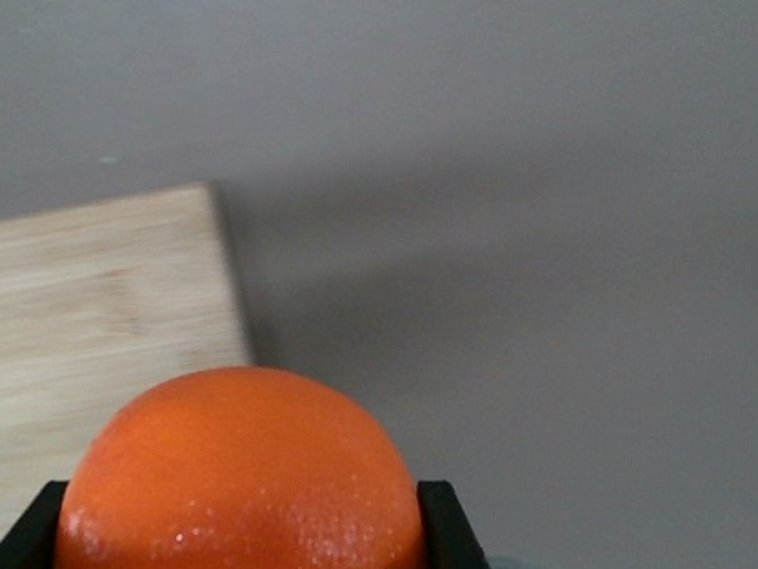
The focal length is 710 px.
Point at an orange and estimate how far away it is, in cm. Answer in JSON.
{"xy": [240, 528], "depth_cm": 12.0}
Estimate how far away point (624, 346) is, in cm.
38.3
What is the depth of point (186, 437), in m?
0.13
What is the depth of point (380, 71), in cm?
34.8
